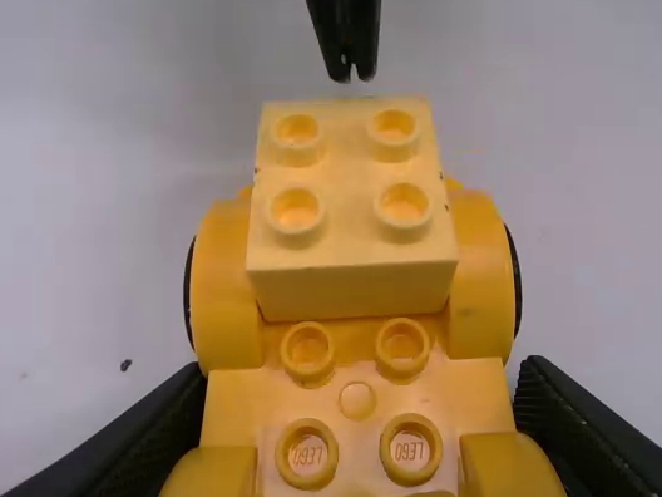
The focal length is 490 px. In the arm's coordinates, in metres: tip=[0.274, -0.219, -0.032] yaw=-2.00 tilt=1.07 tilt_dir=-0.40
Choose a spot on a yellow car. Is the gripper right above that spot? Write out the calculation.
Yellow car: pixel (356, 373)
Where the gripper would land: (366, 387)
Gap right in the picture ≈ -0.001 m
Gap up in the picture ≈ -0.003 m
Picture right, in the arm's axes = (cos(yaw), sin(yaw)) = (cos(-2.00), sin(-2.00)) = (-0.416, -0.909)
Picture up, in the arm's axes = (-sin(yaw), cos(yaw)) = (0.909, -0.416)
Move = gap right * picture right + gap up * picture up = -0.001 * (-0.416, -0.909) + (-0.003) * (0.909, -0.416) = (-0.002, 0.002) m
Goal = tip + move = (0.274, -0.219) + (-0.002, 0.002) = (0.272, -0.217) m
Length of the move = sqrt((-0.002)^2 + 0.002^2) = 0.003 m
Lined up (within 0.02 m)? 0.003 < 0.02, so yes
